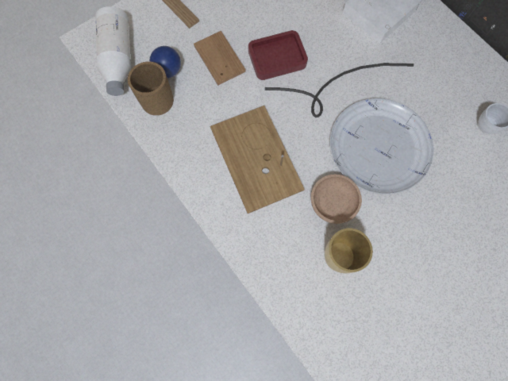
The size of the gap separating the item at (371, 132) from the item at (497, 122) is 3.6in.
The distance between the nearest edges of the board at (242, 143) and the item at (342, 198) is 0.6in.
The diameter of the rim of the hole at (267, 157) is 0.6in.
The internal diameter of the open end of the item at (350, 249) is 2.3in.
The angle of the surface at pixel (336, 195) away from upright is 90°.
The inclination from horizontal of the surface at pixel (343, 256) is 0°.
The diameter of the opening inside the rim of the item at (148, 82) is 2.2in.
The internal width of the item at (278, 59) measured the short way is 2.5in.
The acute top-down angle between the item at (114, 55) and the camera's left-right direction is 82°.
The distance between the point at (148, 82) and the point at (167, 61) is 2.1in.
